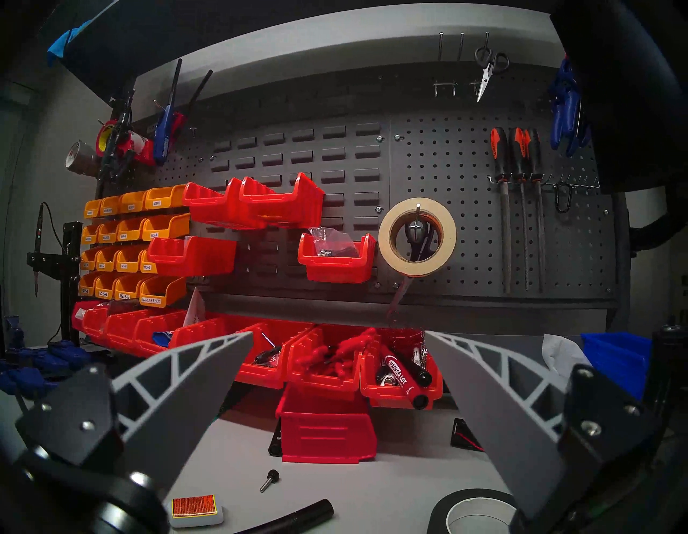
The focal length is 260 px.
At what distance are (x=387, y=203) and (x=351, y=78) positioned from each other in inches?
12.04

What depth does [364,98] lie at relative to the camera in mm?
543

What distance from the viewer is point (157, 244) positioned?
47.9 cm

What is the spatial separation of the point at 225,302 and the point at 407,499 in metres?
0.525

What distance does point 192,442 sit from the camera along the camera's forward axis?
0.229ft

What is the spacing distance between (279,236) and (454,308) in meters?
0.390

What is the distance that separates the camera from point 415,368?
1.103 feet

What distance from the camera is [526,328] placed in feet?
1.489

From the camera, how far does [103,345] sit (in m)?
0.477

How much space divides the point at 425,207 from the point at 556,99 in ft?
1.215

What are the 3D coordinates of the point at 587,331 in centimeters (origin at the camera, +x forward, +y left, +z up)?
(42.2, -48.0, -12.9)

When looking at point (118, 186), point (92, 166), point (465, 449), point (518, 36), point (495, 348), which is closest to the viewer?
point (495, 348)

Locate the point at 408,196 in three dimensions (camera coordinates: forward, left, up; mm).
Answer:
(514, -137, 136)

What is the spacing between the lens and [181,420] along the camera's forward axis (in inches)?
2.59

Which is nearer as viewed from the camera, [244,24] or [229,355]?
[229,355]

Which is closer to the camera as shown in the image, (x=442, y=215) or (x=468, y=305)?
(x=442, y=215)

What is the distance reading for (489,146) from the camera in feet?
1.569
